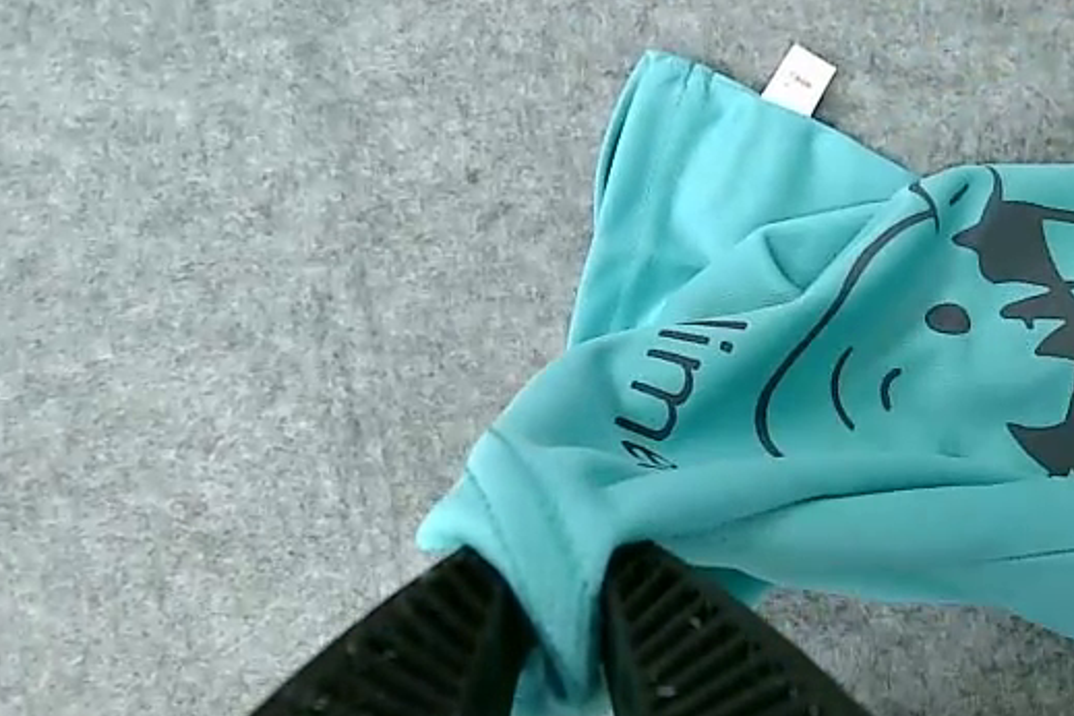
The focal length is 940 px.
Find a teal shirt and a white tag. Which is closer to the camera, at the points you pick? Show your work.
Teal shirt: at (940, 412), depth ≈ 22.2 cm
White tag: at (803, 77), depth ≈ 26.1 cm
Comparison: 22.2 < 26.1
Answer: teal shirt
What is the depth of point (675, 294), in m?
0.23
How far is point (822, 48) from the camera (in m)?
0.26
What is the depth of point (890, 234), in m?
0.22
